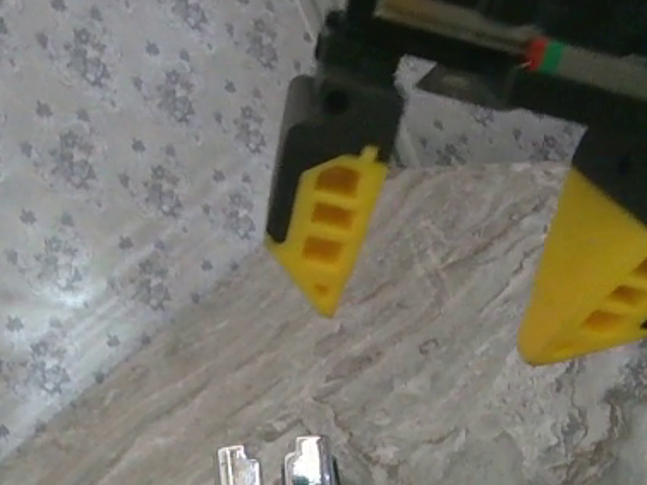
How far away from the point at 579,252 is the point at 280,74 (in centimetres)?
53.8

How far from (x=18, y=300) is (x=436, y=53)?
1.525 ft

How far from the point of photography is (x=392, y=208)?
61.9cm

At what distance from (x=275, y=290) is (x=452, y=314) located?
18.0 cm

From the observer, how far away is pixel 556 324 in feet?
0.664

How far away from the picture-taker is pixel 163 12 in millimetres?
607

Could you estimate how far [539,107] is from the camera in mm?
152

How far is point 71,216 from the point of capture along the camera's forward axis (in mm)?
555

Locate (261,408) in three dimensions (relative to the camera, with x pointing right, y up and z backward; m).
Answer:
(-0.040, -0.109, -0.433)

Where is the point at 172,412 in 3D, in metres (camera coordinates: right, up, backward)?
(-0.108, -0.122, -0.472)

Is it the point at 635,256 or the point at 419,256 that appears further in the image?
the point at 419,256

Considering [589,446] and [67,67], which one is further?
[67,67]

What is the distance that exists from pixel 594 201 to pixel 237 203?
495 mm

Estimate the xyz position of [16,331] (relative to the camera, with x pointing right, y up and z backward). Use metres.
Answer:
(-0.247, -0.072, -0.526)

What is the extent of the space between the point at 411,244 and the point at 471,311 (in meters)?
0.121

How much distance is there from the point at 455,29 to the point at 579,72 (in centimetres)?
2.8

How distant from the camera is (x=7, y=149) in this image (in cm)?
52.1

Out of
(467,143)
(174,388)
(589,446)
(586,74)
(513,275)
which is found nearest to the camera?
(586,74)

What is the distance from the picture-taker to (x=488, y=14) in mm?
149

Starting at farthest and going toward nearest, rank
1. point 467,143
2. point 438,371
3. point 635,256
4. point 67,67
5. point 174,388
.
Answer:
point 467,143
point 67,67
point 174,388
point 438,371
point 635,256

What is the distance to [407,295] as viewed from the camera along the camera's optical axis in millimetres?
481

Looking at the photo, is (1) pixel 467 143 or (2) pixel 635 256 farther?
(1) pixel 467 143

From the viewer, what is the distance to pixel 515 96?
0.496ft
